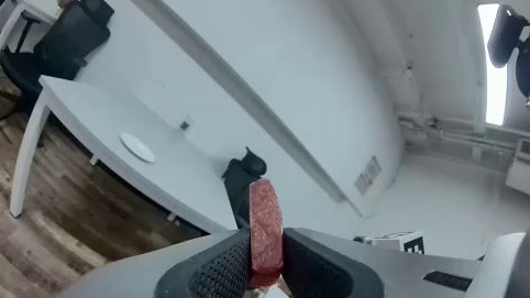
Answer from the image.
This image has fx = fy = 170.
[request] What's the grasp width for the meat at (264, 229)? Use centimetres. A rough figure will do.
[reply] I'd put it at 2 centimetres.
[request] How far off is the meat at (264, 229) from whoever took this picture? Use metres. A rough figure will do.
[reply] Around 0.10 metres.
